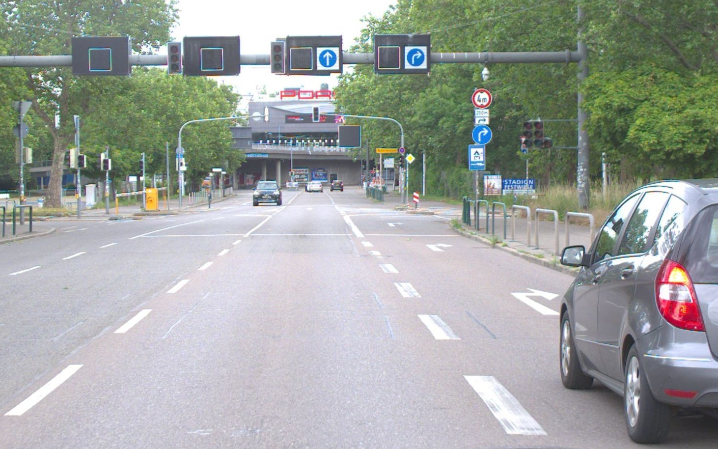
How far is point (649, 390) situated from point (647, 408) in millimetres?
673

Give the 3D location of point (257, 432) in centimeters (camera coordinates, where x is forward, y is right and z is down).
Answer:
(1032, -63, 126)

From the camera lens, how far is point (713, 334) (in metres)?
9.10

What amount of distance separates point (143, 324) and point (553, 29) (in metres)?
42.7

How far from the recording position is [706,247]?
9.13m

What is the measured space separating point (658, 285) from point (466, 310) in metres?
9.81

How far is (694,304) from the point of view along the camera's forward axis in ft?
30.1

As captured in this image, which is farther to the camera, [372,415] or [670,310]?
[372,415]

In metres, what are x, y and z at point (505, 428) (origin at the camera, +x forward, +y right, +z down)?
(10.51, 0.91, 1.26)

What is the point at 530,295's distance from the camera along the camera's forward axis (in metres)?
22.3

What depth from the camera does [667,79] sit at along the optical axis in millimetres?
45432

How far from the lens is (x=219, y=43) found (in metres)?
53.9

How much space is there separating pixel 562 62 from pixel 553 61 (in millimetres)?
6309

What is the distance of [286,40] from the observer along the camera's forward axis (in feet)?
176

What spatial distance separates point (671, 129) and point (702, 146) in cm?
124

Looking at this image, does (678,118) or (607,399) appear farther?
(678,118)

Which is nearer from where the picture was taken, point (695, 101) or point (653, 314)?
point (653, 314)

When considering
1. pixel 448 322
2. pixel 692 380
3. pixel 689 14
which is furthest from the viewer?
pixel 689 14

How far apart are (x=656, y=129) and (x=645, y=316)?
115 ft

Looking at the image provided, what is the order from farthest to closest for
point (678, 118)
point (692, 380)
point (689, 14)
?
point (689, 14) → point (678, 118) → point (692, 380)

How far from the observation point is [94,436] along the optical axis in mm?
10050

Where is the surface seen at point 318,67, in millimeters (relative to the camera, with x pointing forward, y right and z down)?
(53957, -1301, -5007)

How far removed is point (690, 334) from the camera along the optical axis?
29.3ft
